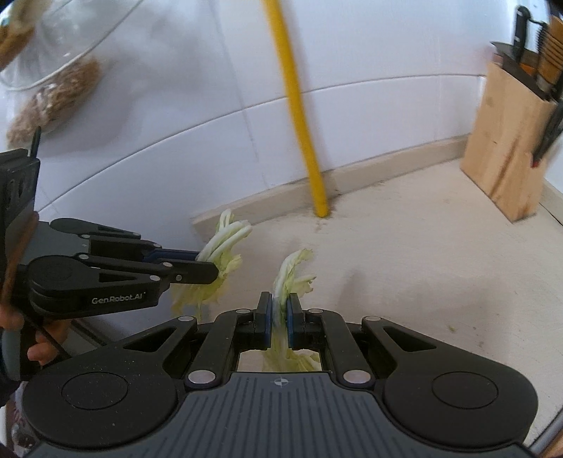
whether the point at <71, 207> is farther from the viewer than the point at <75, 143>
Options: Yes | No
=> Yes
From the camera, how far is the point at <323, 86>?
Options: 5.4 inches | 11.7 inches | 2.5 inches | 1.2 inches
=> 11.7 inches
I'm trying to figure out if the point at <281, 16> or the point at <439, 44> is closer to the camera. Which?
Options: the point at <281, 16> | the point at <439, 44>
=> the point at <281, 16>
